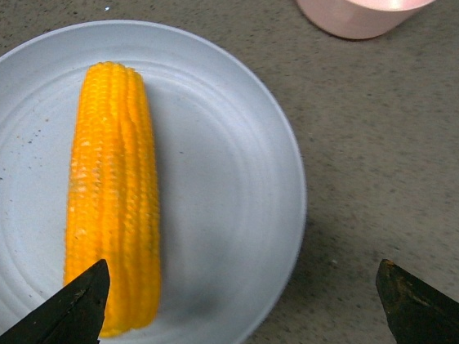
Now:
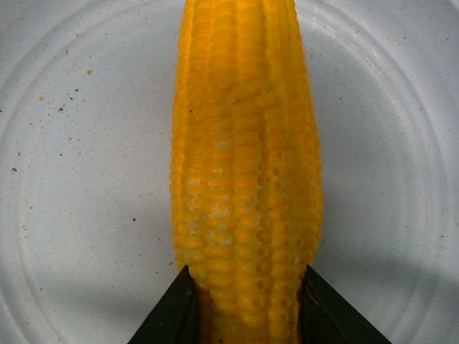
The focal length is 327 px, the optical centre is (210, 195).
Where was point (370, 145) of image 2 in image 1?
[219, 146]
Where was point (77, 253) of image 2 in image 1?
[39, 226]
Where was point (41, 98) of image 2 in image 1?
[18, 136]
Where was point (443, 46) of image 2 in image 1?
[244, 86]
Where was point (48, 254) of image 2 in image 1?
[21, 228]
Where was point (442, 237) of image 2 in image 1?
[269, 194]
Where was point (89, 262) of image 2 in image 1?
[46, 231]
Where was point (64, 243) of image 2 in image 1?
[31, 220]
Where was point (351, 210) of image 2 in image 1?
[211, 184]
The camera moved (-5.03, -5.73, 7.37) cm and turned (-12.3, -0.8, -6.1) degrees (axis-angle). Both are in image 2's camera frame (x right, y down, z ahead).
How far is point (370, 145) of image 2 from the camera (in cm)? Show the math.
Same point in image 1: (219, 146)
Lens distortion: small
Without the rotation = (219, 146) rotated by (12.3, 0.8, 6.1) degrees = (234, 72)
Parallax in x = 234 − 370 = -136 px
Pixels from centre = 234 − 210 = 24 px
Depth = (focal length × move right − pixels from centre × move ahead) ÷ parallax = (327 × (-5.03) − 24 × 7.37) ÷ (-136) = (-1644.81 − 176.88) ÷ (-136) = -1821.69 ÷ (-136) = 13.4 cm
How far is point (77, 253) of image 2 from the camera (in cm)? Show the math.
Same point in image 1: (39, 226)
Lens distortion: small
Without the rotation = (39, 226) rotated by (12.3, 0.8, 6.1) degrees = (45, 137)
Parallax in y = 137 − 253 = -116 px
Pixels from centre = 137 − 195 = -58 px
Depth = (focal length × move down − pixels from centre × move ahead) ÷ parallax = (327 × (-5.73) − (-58) × 7.37) ÷ (-116) = (-1873.71 − (-427.46)) ÷ (-116) = -1446.25 ÷ (-116) = 12.5 cm
